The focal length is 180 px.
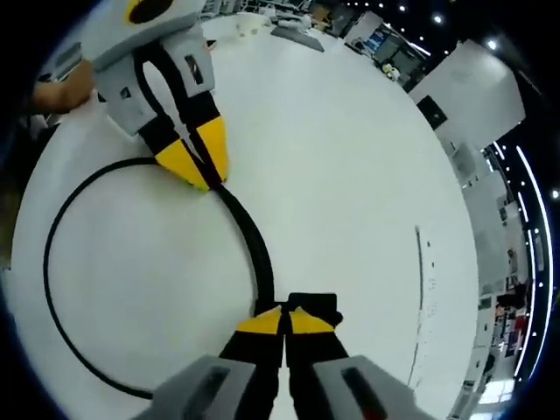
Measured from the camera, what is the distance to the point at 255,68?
22.6 centimetres

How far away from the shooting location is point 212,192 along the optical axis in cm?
13.6

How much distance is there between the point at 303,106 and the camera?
0.724 feet

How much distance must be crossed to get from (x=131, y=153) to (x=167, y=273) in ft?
0.380

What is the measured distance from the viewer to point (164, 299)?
0.324ft

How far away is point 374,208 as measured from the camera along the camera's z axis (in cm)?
19.7

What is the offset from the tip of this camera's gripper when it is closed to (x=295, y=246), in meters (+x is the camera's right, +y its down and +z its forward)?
(-0.001, -0.036, 0.019)

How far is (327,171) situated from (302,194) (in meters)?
0.048

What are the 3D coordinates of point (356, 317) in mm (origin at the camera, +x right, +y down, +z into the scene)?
(68, 89, 145)

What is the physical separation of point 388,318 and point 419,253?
0.378 feet

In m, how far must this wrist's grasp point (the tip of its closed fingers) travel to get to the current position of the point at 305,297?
0.010

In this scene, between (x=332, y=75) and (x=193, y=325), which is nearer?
(x=193, y=325)

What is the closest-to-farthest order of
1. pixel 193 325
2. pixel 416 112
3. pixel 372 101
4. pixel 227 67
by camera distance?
pixel 193 325 → pixel 227 67 → pixel 372 101 → pixel 416 112

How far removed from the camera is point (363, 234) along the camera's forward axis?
0.584ft

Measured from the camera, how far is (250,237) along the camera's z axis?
0.427ft

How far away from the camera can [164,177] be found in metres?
0.125

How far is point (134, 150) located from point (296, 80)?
270 millimetres

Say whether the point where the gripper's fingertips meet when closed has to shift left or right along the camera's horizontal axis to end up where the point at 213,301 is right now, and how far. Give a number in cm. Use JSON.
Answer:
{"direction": "left", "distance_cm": 5.8}

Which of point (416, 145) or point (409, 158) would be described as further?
point (416, 145)

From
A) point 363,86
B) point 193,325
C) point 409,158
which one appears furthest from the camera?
point 363,86

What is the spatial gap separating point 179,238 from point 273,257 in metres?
0.071

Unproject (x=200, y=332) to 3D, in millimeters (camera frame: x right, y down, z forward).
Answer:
(-56, 76, 100)

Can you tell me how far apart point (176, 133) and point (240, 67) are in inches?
9.00

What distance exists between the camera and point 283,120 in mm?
195

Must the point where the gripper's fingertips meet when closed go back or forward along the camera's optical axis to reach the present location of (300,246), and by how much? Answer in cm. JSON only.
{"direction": "forward", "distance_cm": 2.1}

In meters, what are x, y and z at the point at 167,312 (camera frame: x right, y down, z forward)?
(-0.078, 0.062, 0.096)

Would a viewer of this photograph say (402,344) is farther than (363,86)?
No
